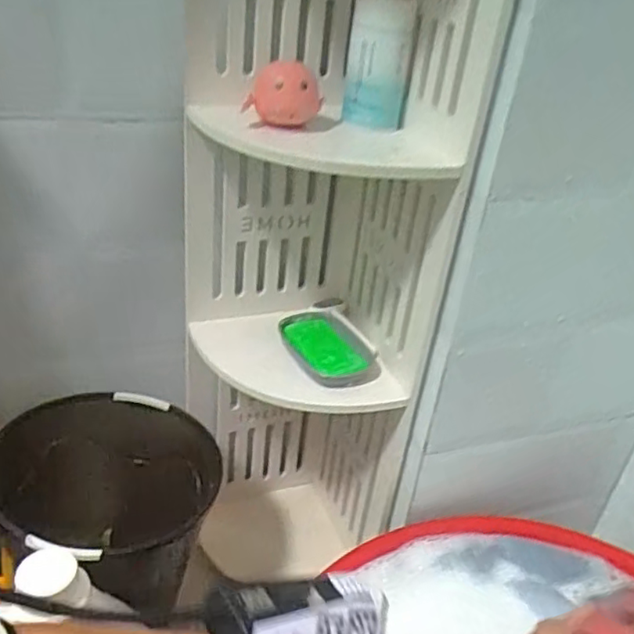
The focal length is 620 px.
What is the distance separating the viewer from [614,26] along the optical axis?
0.48 meters

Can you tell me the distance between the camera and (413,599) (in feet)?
2.13

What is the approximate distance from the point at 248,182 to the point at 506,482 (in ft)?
1.56

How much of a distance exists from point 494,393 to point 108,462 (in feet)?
1.61

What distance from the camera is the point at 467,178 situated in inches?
21.21

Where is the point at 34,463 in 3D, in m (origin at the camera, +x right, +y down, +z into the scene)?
(-0.357, 0.185, 0.782)

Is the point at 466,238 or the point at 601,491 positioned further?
the point at 601,491

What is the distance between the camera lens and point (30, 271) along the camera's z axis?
77.7 centimetres

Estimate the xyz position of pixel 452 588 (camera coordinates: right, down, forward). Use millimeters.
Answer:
(145, 290, 662)

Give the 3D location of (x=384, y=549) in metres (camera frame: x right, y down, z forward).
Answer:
(0.076, 0.261, 0.696)

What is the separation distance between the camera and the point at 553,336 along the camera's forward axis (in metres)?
0.65

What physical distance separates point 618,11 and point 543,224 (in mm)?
180

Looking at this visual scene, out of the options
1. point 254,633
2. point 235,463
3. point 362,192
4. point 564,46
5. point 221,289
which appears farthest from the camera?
point 235,463

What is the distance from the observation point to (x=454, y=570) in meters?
0.68

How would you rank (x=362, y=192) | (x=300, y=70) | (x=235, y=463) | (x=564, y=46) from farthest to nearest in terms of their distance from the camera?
(x=235, y=463) → (x=362, y=192) → (x=300, y=70) → (x=564, y=46)

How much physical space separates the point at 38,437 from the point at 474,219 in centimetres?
58.9

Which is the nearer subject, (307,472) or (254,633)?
(254,633)

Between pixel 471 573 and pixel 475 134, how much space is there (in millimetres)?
463

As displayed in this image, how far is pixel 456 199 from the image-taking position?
1.816 ft

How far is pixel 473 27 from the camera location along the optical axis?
1.660 ft

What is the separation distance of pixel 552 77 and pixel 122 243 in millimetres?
518

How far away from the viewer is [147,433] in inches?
31.52
